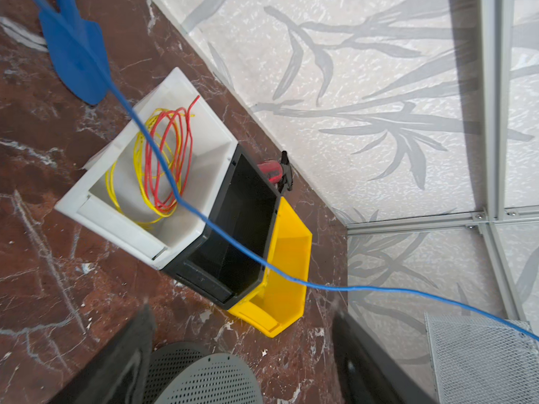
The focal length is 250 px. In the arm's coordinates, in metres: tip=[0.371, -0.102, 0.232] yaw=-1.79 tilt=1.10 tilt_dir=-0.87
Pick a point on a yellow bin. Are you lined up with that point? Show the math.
Yellow bin: at (285, 301)
Going straight down, the gripper lands at: (56, 295)
Gap right in the picture ≈ 0.325 m
Gap up in the picture ≈ -0.027 m
Picture right, in the arm's axes = (cos(yaw), sin(yaw)) = (cos(-1.79), sin(-1.79)) = (-0.217, -0.976)
Picture up, in the arm's axes = (-sin(yaw), cos(yaw)) = (0.976, -0.217)
Move = gap right × picture right + gap up × picture up = 0.325 × (-0.217, -0.976) + (-0.027) × (0.976, -0.217) = (-0.097, -0.311) m
Target = tip + move = (0.371, -0.102) + (-0.097, -0.311) = (0.274, -0.413) m
Length of the move = √((-0.097)² + (-0.311)²) = 0.326 m
Lined up (within 0.02 m)? 0.326 ≥ 0.02, so no
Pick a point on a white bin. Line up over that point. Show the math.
White bin: at (156, 244)
Going straight down, the gripper lands at: (56, 295)
Gap right in the picture ≈ 0.070 m
Gap up in the picture ≈ 0.045 m
Picture right, in the arm's axes = (cos(yaw), sin(yaw)) = (cos(-1.79), sin(-1.79)) = (-0.217, -0.976)
Picture up, in the arm's axes = (-sin(yaw), cos(yaw)) = (0.976, -0.217)
Move = gap right × picture right + gap up × picture up = 0.070 × (-0.217, -0.976) + 0.045 × (0.976, -0.217) = (0.029, -0.078) m
Target = tip + move = (0.371, -0.102) + (0.029, -0.078) = (0.400, -0.180) m
Length of the move = √(0.029² + (-0.078)²) = 0.083 m
Lined up to begin with (within 0.02 m)? 0.083 ≥ 0.02, so no
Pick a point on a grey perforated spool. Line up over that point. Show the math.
Grey perforated spool: at (219, 380)
Going straight down, the gripper lands at: (56, 295)
Gap right in the picture ≈ 0.148 m
Gap up in the picture ≈ -0.087 m
Picture right, in the arm's axes = (cos(yaw), sin(yaw)) = (cos(-1.79), sin(-1.79)) = (-0.217, -0.976)
Picture up, in the arm's axes = (-sin(yaw), cos(yaw)) = (0.976, -0.217)
Move = gap right × picture right + gap up × picture up = 0.148 × (-0.217, -0.976) + (-0.087) × (0.976, -0.217) = (-0.117, -0.126) m
Target = tip + move = (0.371, -0.102) + (-0.117, -0.126) = (0.254, -0.228) m
Length of the move = √((-0.117)² + (-0.126)²) = 0.172 m
Lined up to begin with (within 0.02 m)? 0.172 ≥ 0.02, so no
